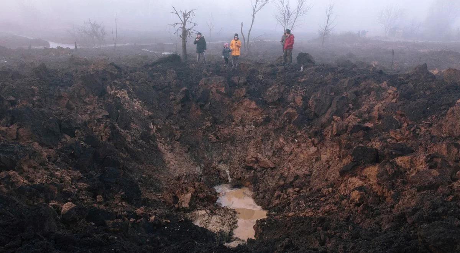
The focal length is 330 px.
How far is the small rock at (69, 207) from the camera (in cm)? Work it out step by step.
Edge pixels: (61, 213), (75, 204)
Physical span ≈ 26.3 cm
Span in pixels = sqrt((75 - 61)^2 + (213 - 204)^2) = 17 px
Depth = focal length * physical span / span in pixels = 330 * 26.3 / 17 = 510.5 cm
